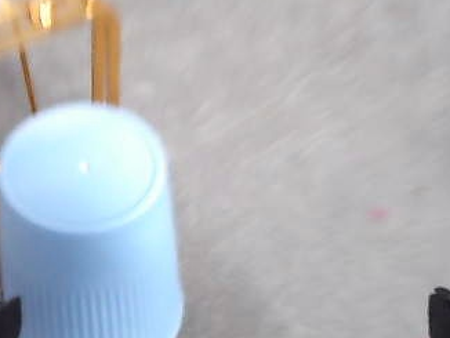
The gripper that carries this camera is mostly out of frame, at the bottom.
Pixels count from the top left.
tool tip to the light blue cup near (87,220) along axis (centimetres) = 8.3
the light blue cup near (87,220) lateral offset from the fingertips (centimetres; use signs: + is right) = -4.5
